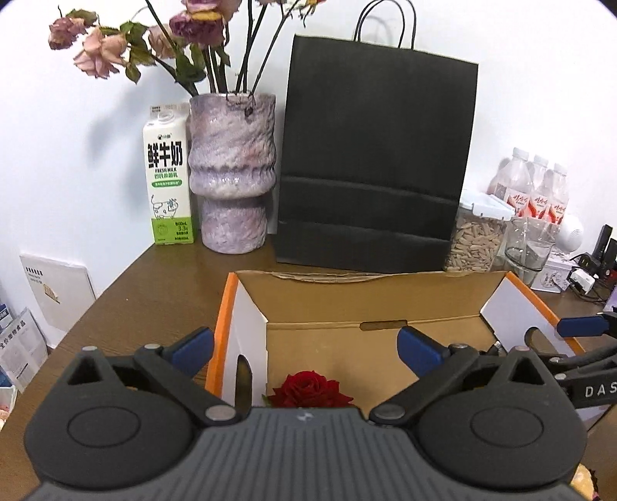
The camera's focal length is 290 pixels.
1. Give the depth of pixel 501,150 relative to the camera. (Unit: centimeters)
41.6 centimeters
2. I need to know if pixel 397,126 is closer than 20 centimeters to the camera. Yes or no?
No
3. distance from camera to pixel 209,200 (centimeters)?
40.2 centimeters
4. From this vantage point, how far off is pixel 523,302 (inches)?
10.4 inches
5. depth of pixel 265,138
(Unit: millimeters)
371 millimeters
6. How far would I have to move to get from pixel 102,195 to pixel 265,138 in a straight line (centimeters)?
43.9 centimeters
